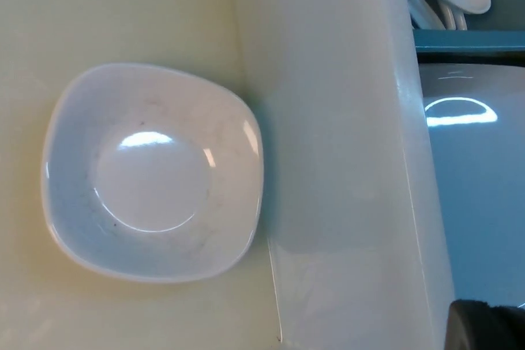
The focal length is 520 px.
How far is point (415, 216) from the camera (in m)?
0.24
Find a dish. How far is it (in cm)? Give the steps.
Pixel: (151, 171)
Edges: (42, 160), (262, 189)
Size in the image = sqrt((262 - 42)^2 + (189 - 160)^2) = 222 px
Physical size ≈ 12.7 cm
Depth = focal length * physical size / size in the image = 520 * 12.7 / 222 = 29.7 cm
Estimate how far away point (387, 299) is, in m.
0.26
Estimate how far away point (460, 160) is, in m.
0.47
